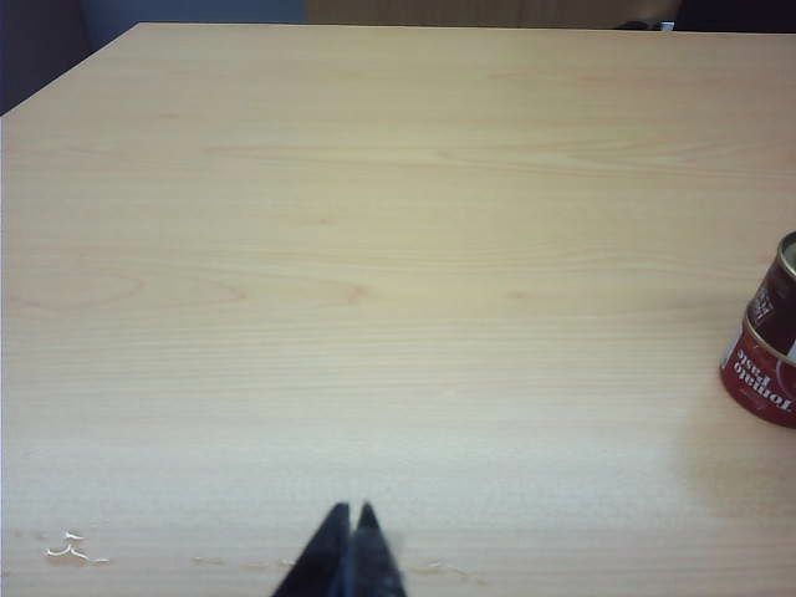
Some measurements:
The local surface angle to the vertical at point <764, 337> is 7 deg.
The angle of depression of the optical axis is 39 deg.
